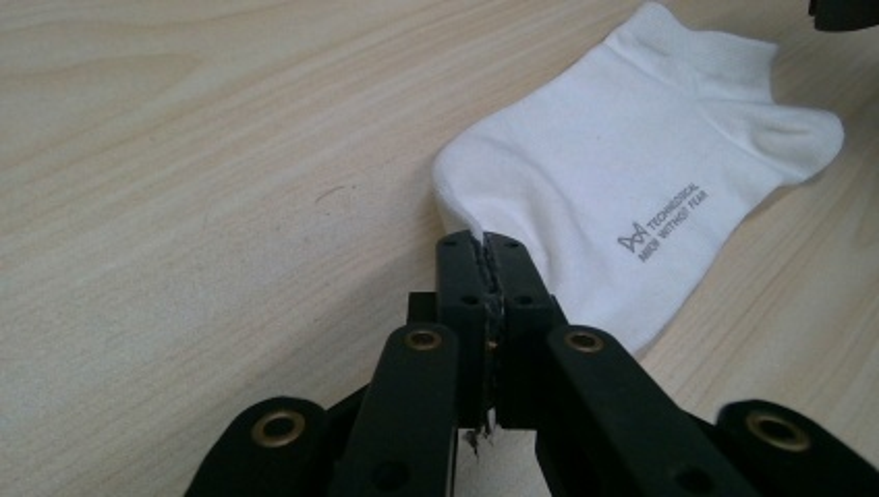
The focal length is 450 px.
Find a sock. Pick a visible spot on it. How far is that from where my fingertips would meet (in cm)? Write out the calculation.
Where the fingertips would meet: at (478, 278), depth ≈ 11.4 cm
Sock: at (618, 170), depth ≈ 15.0 cm
Ahead = object depth − fingertip depth = 15.0 − 11.4 = 3.6 cm
Right of the fingertips ≈ 5.0 cm
Down from the fingertips ≈ -3.4 cm
Distance = √(ahead² + right² + down²) = √(3.6² + 5.0² + (-3.4)²) = 7.0 cm
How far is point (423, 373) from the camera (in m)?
0.062
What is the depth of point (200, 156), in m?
0.122
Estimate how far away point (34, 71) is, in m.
0.122
